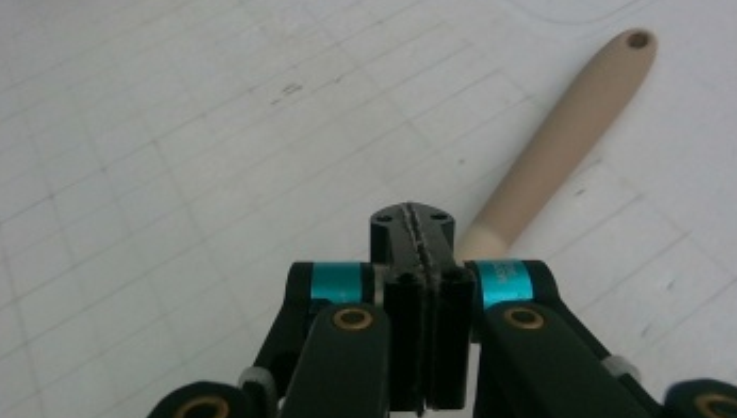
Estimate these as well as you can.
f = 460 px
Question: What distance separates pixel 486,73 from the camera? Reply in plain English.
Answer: Maybe 20.3 centimetres.

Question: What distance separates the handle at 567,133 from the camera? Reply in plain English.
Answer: Maybe 17.6 centimetres.

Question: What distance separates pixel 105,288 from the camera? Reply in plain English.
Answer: Maybe 16.8 centimetres.

